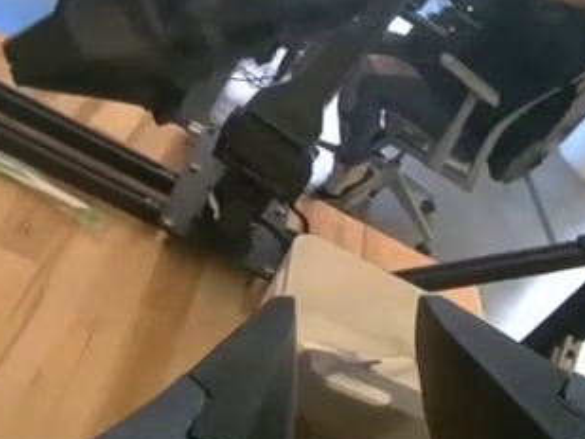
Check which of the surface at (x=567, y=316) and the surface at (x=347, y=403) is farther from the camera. Of the two, the surface at (x=567, y=316) and the surface at (x=347, y=403), the farther is the surface at (x=567, y=316).
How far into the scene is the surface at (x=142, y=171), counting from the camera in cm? Seen from the camera, the surface at (x=142, y=171) lies at a depth of 63.7 centimeters.
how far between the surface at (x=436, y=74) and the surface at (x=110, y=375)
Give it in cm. In the real scene, the surface at (x=436, y=74) and the surface at (x=110, y=375) are separated by 186.8 centimeters, point to point.
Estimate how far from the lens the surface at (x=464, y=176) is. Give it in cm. The picture puts the surface at (x=464, y=176) at a depth of 222.1 centimeters.
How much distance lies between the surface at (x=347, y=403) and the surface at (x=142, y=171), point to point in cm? As the crow flies, the surface at (x=347, y=403) to the surface at (x=142, y=171) is 31.5 centimeters.
